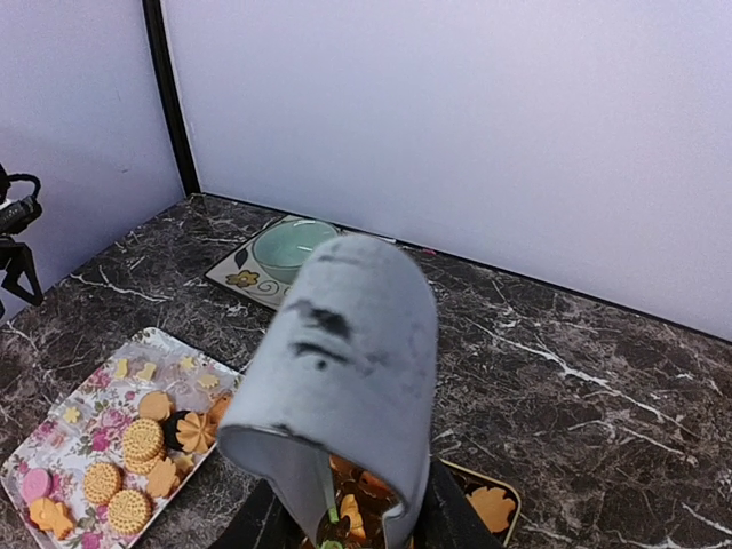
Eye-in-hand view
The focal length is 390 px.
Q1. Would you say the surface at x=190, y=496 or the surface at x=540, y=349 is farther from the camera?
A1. The surface at x=540, y=349.

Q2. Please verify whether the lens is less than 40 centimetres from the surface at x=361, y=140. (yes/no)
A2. No.

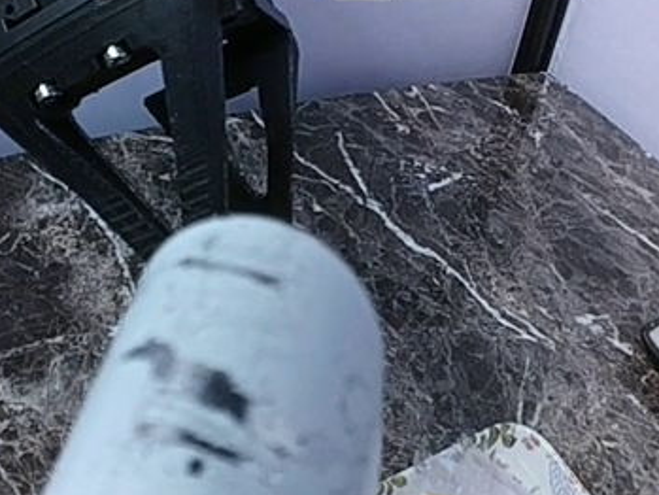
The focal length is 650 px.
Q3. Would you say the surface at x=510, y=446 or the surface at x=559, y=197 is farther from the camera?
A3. The surface at x=559, y=197.

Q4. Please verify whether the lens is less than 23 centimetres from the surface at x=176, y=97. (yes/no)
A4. Yes.

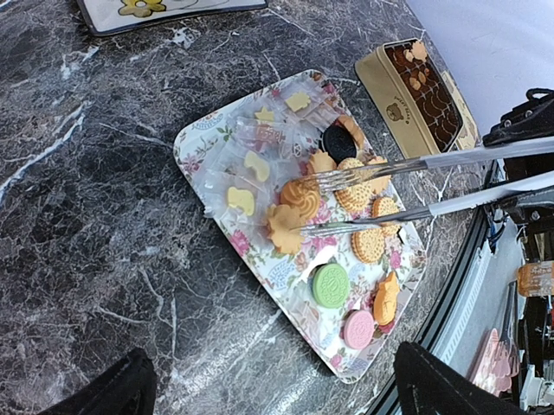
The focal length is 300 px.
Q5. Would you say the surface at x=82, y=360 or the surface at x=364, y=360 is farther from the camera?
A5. The surface at x=364, y=360.

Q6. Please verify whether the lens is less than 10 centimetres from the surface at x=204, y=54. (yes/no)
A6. No.

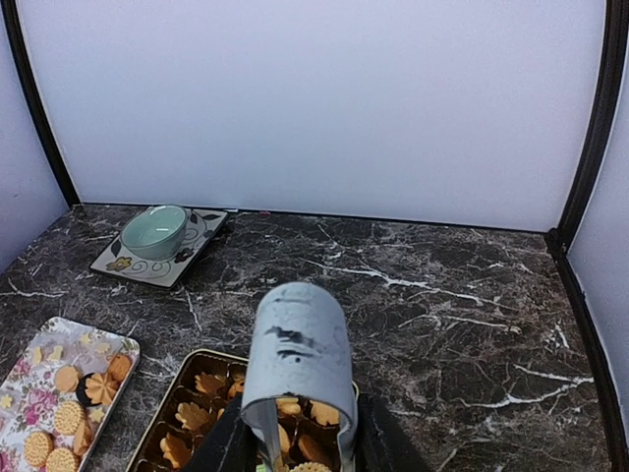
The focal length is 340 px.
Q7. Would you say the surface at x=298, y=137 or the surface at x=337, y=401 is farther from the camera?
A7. The surface at x=298, y=137.

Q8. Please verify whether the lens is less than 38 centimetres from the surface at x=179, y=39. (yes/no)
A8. No.

